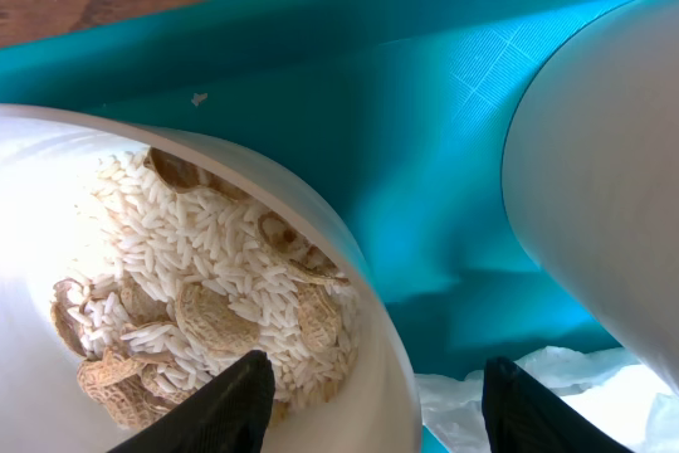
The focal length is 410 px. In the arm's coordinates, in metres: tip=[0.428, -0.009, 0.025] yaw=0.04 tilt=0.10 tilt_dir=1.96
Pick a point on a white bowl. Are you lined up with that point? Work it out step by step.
White bowl: at (39, 415)
Where the gripper would land: (379, 309)
Offset right in the picture ≈ -0.091 m
Offset up in the picture ≈ -0.021 m
Picture right, in the arm's axes = (cos(yaw), sin(yaw)) = (cos(0.04), sin(0.04)) = (0.999, 0.040)
Picture up, in the arm's axes = (-sin(yaw), cos(yaw)) = (-0.040, 0.999)
Move = offset right × picture right + offset up × picture up = -0.091 × (0.999, 0.040) + (-0.021) × (-0.040, 0.999) = (-0.090, -0.025) m
Target = tip + move = (0.428, -0.009) + (-0.090, -0.025) = (0.338, -0.034) m
Length of the move = √((-0.090)² + (-0.025)²) = 0.093 m
Lined up (within 0.02 m)? 0.093 ≥ 0.02, so no
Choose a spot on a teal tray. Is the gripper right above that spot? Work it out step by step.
Teal tray: at (369, 89)
Where the gripper would land: (379, 309)
Offset right in the picture ≈ -0.004 m
Offset up in the picture ≈ 0.061 m
Picture right, in the arm's axes = (cos(yaw), sin(yaw)) = (cos(0.04), sin(0.04)) = (0.999, 0.040)
Picture up, in the arm's axes = (-sin(yaw), cos(yaw)) = (-0.040, 0.999)
Move = offset right × picture right + offset up × picture up = -0.004 × (0.999, 0.040) + 0.061 × (-0.040, 0.999) = (-0.006, 0.061) m
Target = tip + move = (0.428, -0.009) + (-0.006, 0.061) = (0.422, 0.052) m
Length of the move = √((-0.006)² + 0.061²) = 0.061 m
Lined up (within 0.02 m)? 0.061 ≥ 0.02, so no
